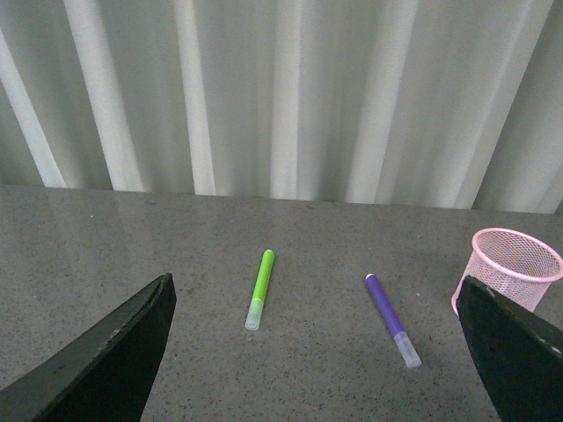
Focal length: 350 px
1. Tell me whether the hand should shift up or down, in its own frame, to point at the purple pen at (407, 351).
down
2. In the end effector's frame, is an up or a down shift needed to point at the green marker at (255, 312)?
down
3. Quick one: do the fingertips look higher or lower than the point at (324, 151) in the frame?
lower
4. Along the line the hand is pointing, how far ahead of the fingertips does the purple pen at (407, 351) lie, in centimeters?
17.3
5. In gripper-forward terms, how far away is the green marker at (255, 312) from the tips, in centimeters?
22.0
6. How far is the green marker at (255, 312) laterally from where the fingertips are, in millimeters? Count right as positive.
-38
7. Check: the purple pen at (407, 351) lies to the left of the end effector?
no
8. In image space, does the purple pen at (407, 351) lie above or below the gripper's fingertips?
below
